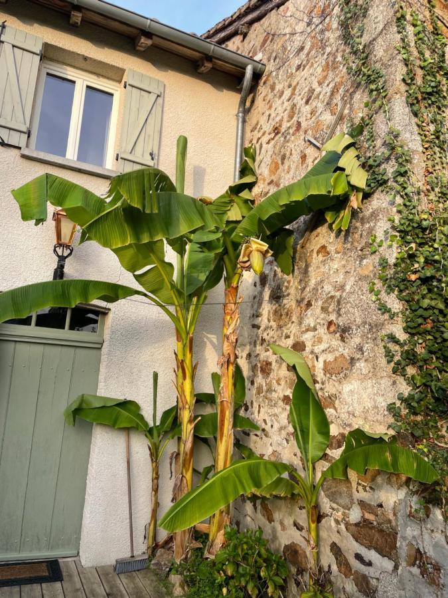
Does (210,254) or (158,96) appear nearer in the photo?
(210,254)

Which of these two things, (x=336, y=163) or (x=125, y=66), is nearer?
(x=336, y=163)

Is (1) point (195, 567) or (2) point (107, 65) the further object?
(2) point (107, 65)

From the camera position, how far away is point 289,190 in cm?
342

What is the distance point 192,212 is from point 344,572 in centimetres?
278

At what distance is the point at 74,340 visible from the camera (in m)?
4.54

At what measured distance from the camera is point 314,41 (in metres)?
4.75

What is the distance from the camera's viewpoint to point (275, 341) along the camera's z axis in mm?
4375

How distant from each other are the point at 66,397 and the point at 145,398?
2.68ft

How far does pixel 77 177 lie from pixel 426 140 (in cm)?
347

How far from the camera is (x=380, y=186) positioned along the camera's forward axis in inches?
127

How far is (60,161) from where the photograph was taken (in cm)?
459

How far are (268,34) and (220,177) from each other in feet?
6.91

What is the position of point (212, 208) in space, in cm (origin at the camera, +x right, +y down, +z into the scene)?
(-12, -91, 432)

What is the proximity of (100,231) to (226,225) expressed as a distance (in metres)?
1.61

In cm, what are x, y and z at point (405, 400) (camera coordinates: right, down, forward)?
(115, 64, 271)

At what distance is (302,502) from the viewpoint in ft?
11.6

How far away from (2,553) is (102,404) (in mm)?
1603

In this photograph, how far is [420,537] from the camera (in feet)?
8.16

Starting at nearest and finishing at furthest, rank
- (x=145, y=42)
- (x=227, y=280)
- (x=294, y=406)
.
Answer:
(x=294, y=406), (x=227, y=280), (x=145, y=42)

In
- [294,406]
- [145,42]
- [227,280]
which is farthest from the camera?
[145,42]

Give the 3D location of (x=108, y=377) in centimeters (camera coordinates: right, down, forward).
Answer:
(-122, 83, 450)

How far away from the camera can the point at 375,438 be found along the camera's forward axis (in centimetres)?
269
